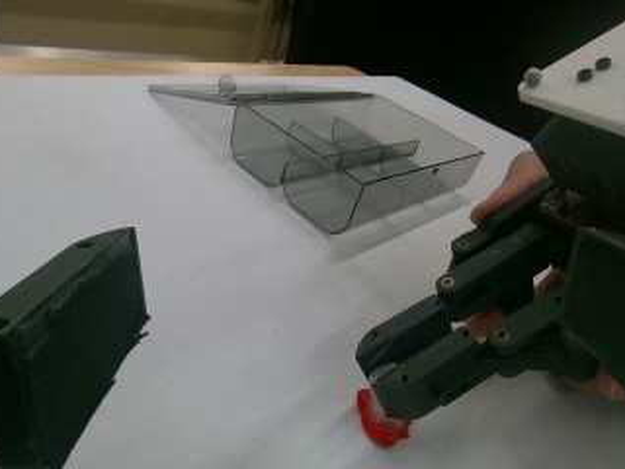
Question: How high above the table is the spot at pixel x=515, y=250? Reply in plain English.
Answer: Measured up from the table, the spot at pixel x=515, y=250 is at 0.074 metres.

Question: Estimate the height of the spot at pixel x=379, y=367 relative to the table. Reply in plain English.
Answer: The spot at pixel x=379, y=367 is 0.029 metres above the table.

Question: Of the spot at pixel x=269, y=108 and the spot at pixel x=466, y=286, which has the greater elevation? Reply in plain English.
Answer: Of the spot at pixel x=269, y=108 and the spot at pixel x=466, y=286, the spot at pixel x=466, y=286 is higher.

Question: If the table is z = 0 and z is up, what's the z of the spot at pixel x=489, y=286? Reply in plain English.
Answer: The spot at pixel x=489, y=286 is 0.060 metres above the table.

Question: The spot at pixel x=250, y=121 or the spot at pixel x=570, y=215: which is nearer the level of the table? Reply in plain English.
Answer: Of the spot at pixel x=250, y=121 and the spot at pixel x=570, y=215, the spot at pixel x=250, y=121 is lower.

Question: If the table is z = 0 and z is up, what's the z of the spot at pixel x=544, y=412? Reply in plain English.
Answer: Relative to the table, the height of the spot at pixel x=544, y=412 is 0.000 metres.

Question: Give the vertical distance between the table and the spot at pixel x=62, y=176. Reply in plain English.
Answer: Relative to the table, the height of the spot at pixel x=62, y=176 is 0.000 metres.

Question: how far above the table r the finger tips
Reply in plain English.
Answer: To bring its tips level with the table, the hand must descend 0.089 metres.

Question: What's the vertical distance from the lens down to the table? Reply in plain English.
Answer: The camera is 0.150 metres above the table.

